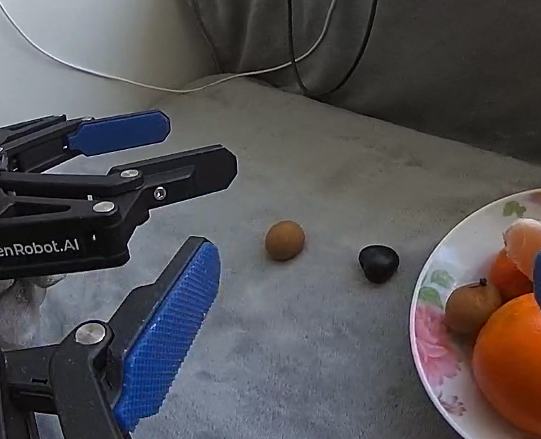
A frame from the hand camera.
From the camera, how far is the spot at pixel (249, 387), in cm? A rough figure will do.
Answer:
24 cm
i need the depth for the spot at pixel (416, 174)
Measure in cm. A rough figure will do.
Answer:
31 cm
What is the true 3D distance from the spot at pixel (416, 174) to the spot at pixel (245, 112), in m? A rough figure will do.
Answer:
0.19 m
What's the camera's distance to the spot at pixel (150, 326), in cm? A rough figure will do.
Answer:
9 cm
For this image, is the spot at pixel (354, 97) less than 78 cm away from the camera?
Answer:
Yes
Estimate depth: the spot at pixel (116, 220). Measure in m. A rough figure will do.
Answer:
0.13 m
